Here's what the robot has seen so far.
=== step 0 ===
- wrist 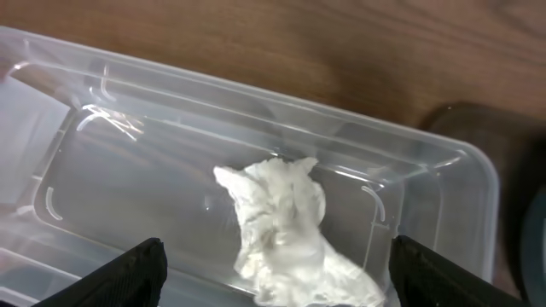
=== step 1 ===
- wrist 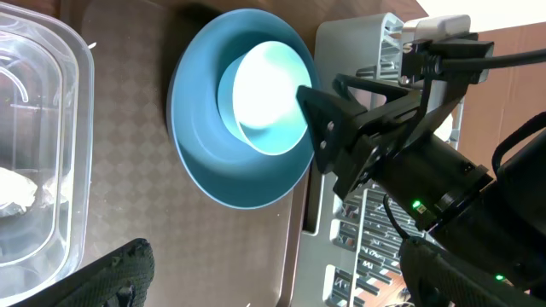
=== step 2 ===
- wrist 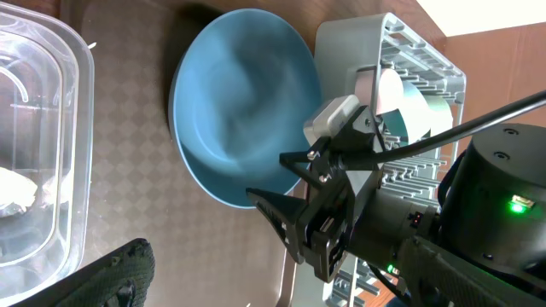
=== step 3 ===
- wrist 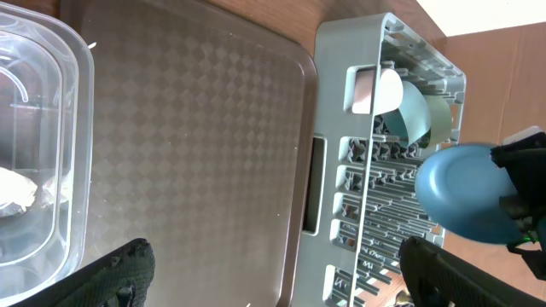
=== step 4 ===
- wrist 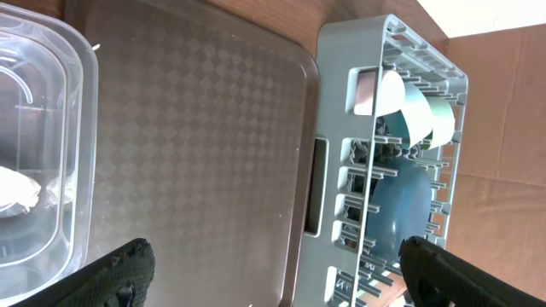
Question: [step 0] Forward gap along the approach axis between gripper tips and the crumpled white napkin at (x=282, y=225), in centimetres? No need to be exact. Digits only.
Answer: 8

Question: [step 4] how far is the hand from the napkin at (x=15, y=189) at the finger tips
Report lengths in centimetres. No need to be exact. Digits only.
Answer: 19

